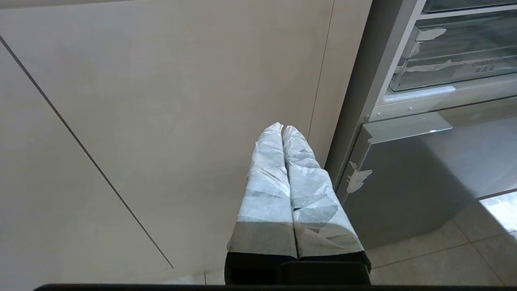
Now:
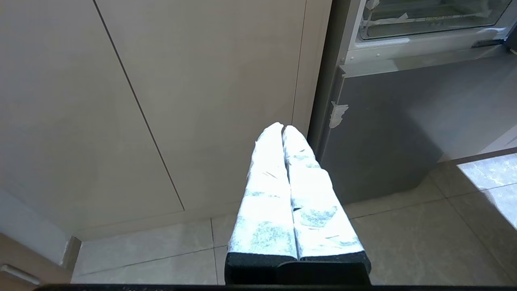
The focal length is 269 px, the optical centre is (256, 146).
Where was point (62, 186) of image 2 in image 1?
[16, 264]
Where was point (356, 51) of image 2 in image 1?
[384, 106]
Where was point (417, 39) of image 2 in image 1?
[462, 87]
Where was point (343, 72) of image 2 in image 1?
[369, 135]
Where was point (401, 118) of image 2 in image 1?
[432, 175]
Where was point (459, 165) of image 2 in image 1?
[481, 202]
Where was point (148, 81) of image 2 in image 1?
[116, 153]
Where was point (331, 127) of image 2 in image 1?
[349, 191]
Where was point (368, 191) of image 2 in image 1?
[384, 238]
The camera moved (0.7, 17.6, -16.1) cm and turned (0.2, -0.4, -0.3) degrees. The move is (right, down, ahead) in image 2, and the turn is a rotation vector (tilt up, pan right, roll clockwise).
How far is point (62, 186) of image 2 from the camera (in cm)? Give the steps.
Same point in image 1: (16, 264)
Lens distortion: small
Without the rotation = (16, 264) rotated by (-0.2, 0.4, 0.3) degrees = (18, 263)
Parallax in y = 263 − 186 = 77 px
Pixels from centre = 263 − 146 = 117 px
Depth = (focal length × move down − pixels from centre × move ahead) ÷ parallax = (269 × 17.6 − 117 × (-16.1)) ÷ 77 = (4734.4 − (-1883.7)) ÷ 77 = 6618.1 ÷ 77 = 85.9 cm
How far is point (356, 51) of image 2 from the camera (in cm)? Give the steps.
Same point in image 1: (384, 106)
Lens distortion: small
Without the rotation = (384, 106) rotated by (-0.2, 0.4, 0.3) degrees = (386, 108)
Parallax in y = 108 − 51 = 57 px
Pixels from centre = 108 − 146 = -38 px
Depth = (focal length × move down − pixels from centre × move ahead) ÷ parallax = (269 × 17.6 − (-38) × (-16.1)) ÷ 57 = (4734.4 − 611.8) ÷ 57 = 4122.6 ÷ 57 = 72.3 cm
